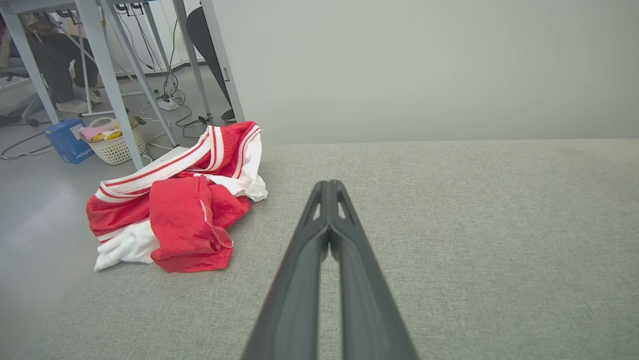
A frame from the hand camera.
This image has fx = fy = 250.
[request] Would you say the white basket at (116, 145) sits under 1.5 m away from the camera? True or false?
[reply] True
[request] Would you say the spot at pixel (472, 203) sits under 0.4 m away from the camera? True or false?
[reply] True
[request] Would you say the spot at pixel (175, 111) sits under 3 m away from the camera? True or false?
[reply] True
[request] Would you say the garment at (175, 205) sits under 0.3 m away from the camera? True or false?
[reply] True
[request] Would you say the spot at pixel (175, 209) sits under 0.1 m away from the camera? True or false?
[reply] False
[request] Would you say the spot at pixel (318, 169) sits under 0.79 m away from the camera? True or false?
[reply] True
